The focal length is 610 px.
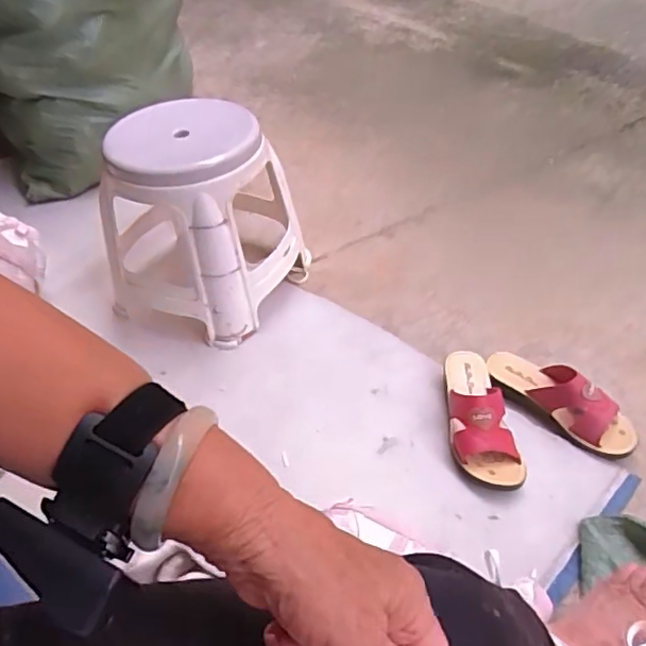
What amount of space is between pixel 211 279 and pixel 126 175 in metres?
0.199

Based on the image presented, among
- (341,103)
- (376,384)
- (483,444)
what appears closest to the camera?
(483,444)

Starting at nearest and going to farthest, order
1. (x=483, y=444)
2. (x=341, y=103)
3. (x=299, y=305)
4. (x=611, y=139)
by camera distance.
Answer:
(x=483, y=444), (x=299, y=305), (x=611, y=139), (x=341, y=103)

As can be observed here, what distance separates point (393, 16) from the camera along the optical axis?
7.150 ft

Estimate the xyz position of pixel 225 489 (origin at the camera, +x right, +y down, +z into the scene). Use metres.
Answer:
(-0.041, 0.069, 0.256)

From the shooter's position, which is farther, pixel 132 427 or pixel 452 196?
pixel 452 196

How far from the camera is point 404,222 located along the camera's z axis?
4.060 ft

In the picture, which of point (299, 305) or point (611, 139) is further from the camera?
point (611, 139)

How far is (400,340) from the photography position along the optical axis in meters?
1.012

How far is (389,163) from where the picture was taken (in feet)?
4.616

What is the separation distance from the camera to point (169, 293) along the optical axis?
39.39 inches

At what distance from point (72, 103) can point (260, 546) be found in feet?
4.123

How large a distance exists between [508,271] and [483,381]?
26.8cm

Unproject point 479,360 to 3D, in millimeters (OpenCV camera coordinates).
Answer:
(238, 57, 932)

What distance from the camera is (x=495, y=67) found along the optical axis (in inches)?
73.91

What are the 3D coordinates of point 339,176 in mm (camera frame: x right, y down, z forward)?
(39, -344, 1445)

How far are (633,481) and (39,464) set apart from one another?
0.787 meters

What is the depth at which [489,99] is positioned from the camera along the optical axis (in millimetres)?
1784

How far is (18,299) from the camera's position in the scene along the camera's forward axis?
279mm

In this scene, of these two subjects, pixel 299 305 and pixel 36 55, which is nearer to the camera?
pixel 299 305

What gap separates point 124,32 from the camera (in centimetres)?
131.7

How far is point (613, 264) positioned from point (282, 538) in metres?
1.013

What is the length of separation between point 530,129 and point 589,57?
48.7cm
